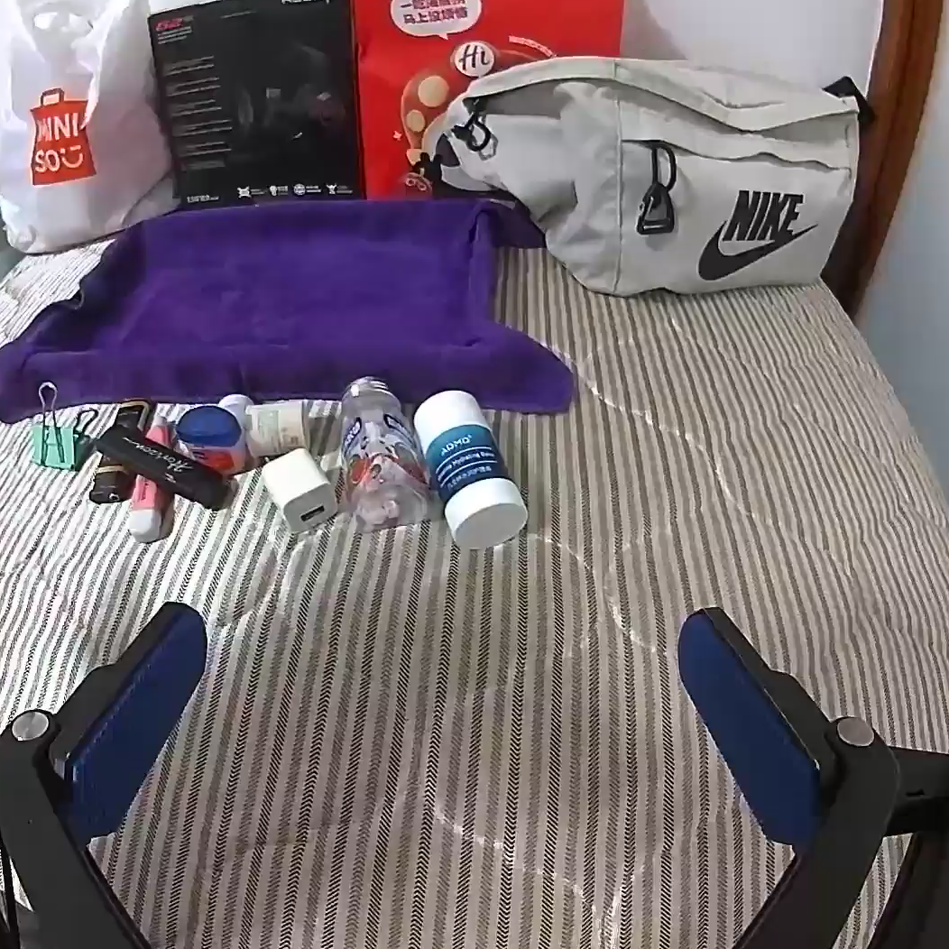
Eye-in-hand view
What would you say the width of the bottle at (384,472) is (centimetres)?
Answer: Approx. 3.7 cm
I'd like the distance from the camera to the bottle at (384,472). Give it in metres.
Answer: Approx. 0.245 m
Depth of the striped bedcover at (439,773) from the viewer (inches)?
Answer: Approx. 7.5 in
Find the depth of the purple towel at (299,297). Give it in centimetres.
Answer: Approx. 39.5 cm
